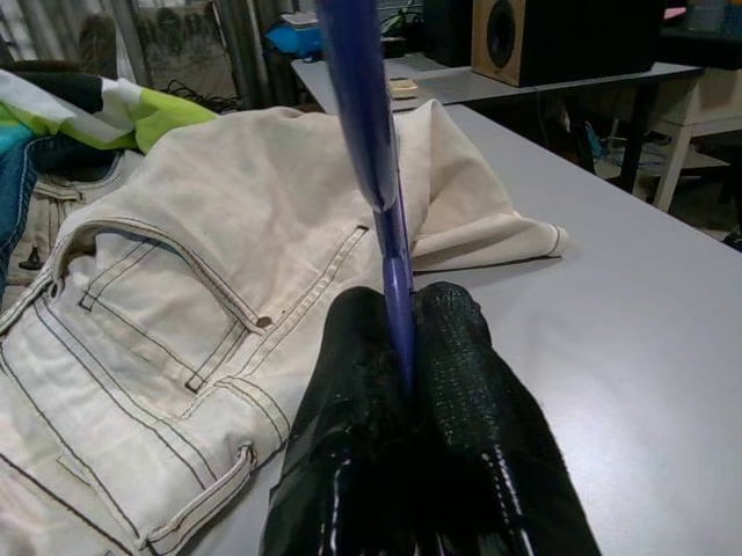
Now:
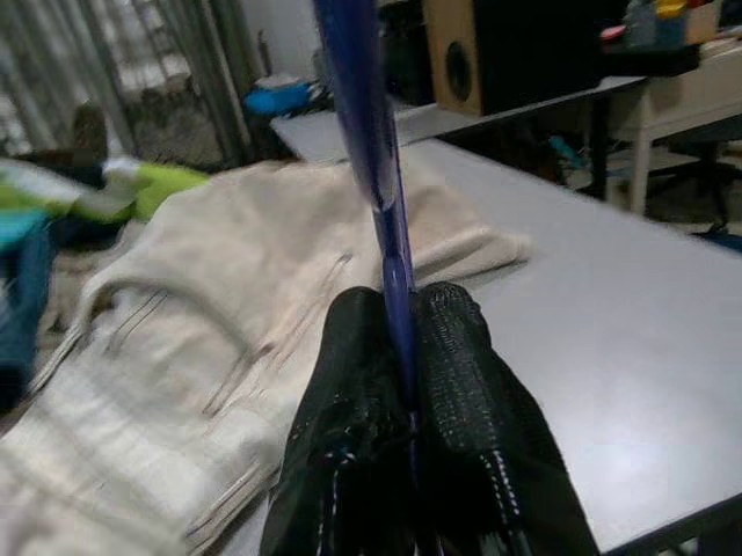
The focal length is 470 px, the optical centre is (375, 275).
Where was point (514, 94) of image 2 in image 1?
[556, 67]
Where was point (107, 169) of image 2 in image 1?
[104, 89]
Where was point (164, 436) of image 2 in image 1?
[136, 410]
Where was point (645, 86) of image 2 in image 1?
[697, 77]
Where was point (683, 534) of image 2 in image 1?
out of view
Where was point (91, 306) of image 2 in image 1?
[68, 246]
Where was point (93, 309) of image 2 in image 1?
[70, 251]
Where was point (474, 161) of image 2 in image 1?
[508, 135]
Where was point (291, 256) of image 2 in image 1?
[302, 218]
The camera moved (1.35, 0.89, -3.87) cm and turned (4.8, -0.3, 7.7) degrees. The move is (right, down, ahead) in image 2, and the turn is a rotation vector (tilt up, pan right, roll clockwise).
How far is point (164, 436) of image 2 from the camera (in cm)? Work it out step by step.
Match in image 1: (136, 410)
Lens distortion: small
With the camera's turn undone = (136, 410) rotated by (-4.8, 0.3, -7.7) degrees = (155, 485)
Shift in y = 485 - 436 = 49 px
Pixels from centre = 485 - 275 = 210 px
Depth = (focal length × move down - pixels from centre × move ahead) / shift = (470 × 0.89 - 210 × (-3.87)) / 49 = (418.3 - (-812.7)) / 49 = 1231 / 49 = 25.1 cm
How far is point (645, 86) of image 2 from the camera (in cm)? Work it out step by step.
Match in image 1: (697, 77)
Lens distortion: small
With the camera's turn undone = (697, 77) rotated by (-4.8, 0.3, -7.7) degrees = (663, 82)
Shift in x = 663 - 645 = 18 px
Pixels from centre = 663 - 375 = 288 px
Depth = (focal length × move right - pixels from centre × move ahead) / shift = (470 × 1.35 - 288 × (-3.87)) / 18 = (634.5 - (-1114.56)) / 18 = 1749.06 / 18 = 97.2 cm
